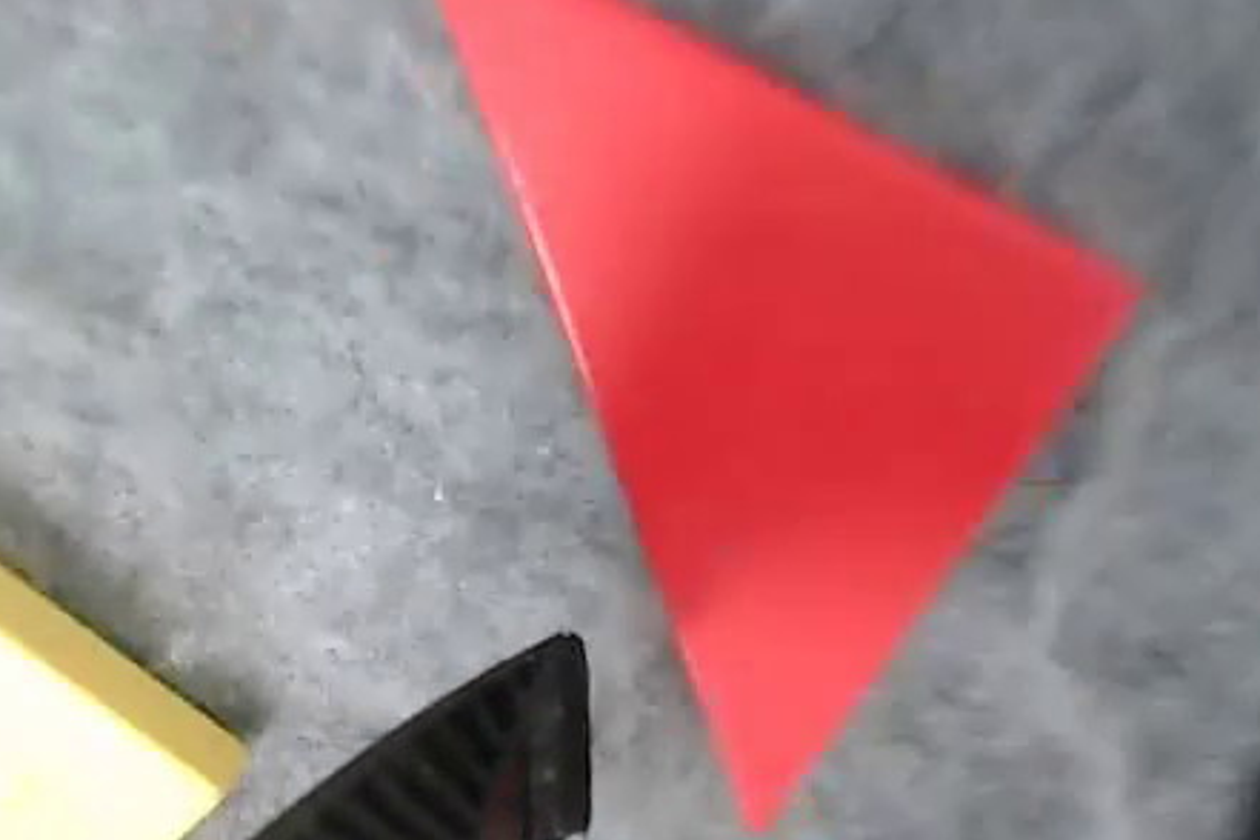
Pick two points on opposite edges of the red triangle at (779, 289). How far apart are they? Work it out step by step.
Real size ≈ 4.1 cm
Opposite edges: (578, 365), (1003, 205)
Size in the image = √((1003 - 578)² + (365 - 205)²) = 454 px
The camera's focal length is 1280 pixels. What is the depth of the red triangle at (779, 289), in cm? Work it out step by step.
Distance = focal length · real size / size in the image = 1280 · 4.1 / 454 = 11.6 cm
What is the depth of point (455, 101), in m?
0.115
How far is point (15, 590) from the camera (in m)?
0.134
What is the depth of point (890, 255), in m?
0.114
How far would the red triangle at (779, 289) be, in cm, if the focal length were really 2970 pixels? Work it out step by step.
Distance = focal length · real size / size in the image = 2970 · 4.1 / 454 = 26.8 cm
